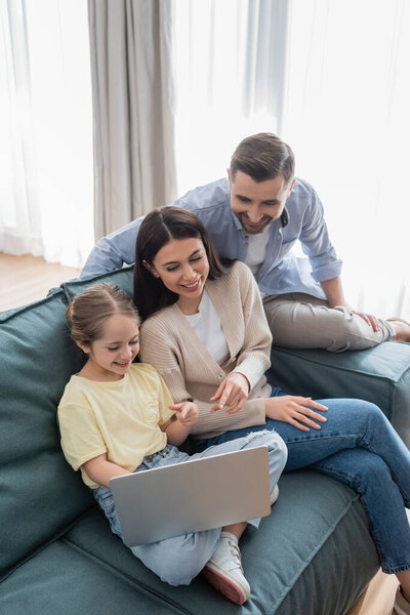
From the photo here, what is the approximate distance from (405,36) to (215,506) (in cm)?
214

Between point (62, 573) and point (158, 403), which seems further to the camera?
point (158, 403)

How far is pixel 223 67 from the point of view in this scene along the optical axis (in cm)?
281

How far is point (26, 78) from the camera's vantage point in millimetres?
3611

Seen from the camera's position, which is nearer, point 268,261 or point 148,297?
point 148,297

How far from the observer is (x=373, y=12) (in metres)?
2.36

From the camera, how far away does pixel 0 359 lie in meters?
1.21

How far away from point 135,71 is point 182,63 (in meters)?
0.26

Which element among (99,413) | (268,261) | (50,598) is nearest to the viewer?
(50,598)

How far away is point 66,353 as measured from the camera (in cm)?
133

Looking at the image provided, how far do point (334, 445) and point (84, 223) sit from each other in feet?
9.07

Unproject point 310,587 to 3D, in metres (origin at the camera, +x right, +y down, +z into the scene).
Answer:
(0.22, 0.58, 1.14)

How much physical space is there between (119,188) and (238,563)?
8.25ft

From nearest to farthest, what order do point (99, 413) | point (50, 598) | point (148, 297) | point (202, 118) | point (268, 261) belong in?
point (50, 598), point (99, 413), point (148, 297), point (268, 261), point (202, 118)

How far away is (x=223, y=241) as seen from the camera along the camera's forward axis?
1.79 m

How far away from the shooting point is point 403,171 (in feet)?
8.32

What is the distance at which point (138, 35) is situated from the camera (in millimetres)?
2869

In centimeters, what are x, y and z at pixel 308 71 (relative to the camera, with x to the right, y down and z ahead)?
(48, -110, 255)

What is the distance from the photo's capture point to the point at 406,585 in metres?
1.35

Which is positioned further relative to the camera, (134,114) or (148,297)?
(134,114)

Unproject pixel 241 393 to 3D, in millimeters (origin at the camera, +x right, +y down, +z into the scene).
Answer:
(94, 220, 1404)

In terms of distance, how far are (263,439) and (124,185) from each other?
7.33 ft

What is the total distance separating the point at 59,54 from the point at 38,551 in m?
3.12
